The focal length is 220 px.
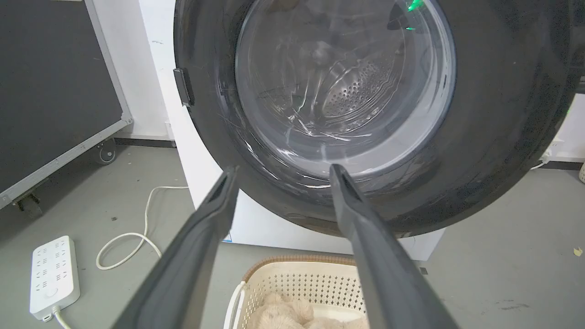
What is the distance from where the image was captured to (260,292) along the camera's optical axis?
45.6 centimetres

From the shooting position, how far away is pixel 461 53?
0.977 feet

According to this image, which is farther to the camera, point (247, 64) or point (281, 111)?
point (281, 111)

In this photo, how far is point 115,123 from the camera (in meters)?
1.010

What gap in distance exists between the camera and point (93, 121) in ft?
2.945

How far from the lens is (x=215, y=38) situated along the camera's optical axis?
13.41 inches

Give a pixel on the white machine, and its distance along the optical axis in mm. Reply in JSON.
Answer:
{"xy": [201, 183], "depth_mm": 515}

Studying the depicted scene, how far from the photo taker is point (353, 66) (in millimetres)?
387

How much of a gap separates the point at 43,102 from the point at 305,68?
914 millimetres

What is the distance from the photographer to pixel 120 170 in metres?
1.004

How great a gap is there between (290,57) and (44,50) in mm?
891

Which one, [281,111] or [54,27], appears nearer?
[281,111]

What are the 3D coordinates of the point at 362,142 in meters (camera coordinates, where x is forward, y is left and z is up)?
(0.435, -0.141, 0.032)

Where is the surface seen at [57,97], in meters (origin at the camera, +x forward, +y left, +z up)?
(0.752, 0.825, 0.221)

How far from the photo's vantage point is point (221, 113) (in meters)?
0.394

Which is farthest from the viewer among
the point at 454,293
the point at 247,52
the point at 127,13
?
the point at 127,13

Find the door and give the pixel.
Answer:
[502, 114]

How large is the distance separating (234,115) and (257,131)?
5.5cm

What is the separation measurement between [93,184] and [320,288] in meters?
1.012
